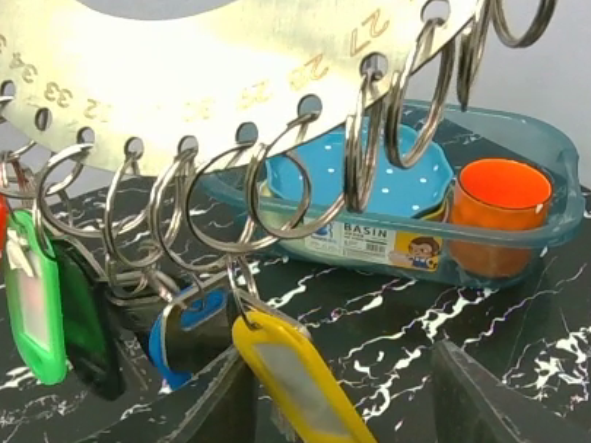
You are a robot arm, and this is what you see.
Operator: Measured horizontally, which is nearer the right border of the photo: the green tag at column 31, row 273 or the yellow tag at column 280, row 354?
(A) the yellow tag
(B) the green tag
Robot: A
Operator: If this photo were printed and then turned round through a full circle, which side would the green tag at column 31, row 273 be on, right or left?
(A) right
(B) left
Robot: B
